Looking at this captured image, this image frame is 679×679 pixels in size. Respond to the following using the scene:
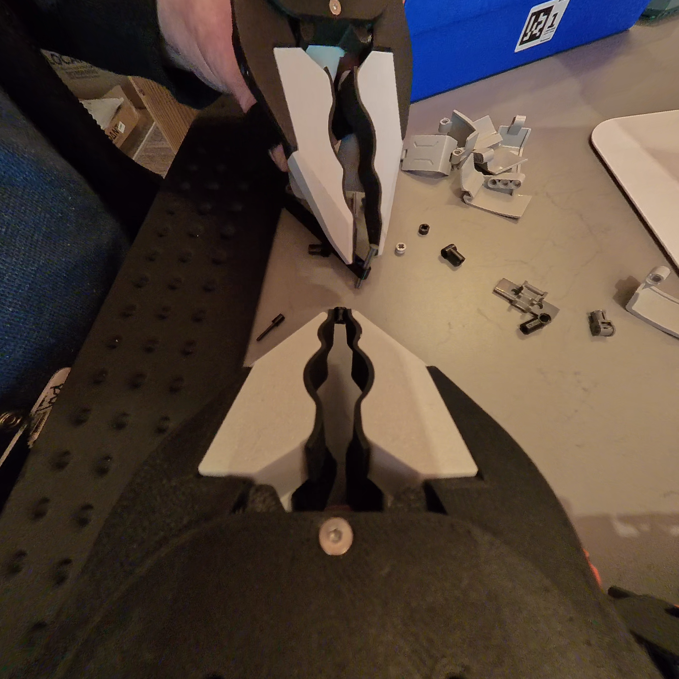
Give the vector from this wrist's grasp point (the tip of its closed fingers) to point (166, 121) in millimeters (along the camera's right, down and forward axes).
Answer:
(-344, -419, 414)

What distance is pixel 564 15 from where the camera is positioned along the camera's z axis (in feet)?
0.84

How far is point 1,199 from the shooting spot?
0.14 metres

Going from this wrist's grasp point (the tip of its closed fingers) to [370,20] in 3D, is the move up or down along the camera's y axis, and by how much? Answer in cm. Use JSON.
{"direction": "up", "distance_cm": 14.3}

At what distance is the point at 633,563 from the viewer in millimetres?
127

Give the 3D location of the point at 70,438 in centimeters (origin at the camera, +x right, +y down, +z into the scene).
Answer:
(-14.1, 5.2, 14.9)

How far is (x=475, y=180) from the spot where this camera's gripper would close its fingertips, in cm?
15.9

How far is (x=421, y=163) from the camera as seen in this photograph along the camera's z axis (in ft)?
0.75

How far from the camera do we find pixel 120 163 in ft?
0.73

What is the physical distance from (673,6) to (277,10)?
0.45 m

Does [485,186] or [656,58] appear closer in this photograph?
[485,186]

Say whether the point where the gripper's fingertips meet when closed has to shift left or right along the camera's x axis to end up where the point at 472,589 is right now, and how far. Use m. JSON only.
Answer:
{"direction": "right", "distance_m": 0.020}

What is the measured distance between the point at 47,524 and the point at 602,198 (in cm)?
39.2

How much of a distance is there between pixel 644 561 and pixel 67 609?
0.20 m

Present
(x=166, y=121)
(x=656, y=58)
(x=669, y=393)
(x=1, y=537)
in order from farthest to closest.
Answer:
1. (x=166, y=121)
2. (x=656, y=58)
3. (x=669, y=393)
4. (x=1, y=537)

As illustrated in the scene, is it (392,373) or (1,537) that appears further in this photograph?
(1,537)

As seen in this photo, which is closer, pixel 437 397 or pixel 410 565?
pixel 410 565

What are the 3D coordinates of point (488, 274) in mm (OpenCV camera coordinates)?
(101, -44, 194)

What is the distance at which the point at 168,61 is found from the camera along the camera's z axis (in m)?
0.20

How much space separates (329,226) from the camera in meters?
0.16

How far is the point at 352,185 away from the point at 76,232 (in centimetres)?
17.5

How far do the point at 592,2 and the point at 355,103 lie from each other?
11.83 inches

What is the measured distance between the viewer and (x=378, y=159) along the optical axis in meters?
0.16

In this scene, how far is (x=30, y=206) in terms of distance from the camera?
0.15 meters

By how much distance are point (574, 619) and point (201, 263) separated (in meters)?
0.22

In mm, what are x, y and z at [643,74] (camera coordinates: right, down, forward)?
(285, -248, 267)

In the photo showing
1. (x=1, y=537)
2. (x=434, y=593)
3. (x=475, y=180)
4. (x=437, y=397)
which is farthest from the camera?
(x=475, y=180)
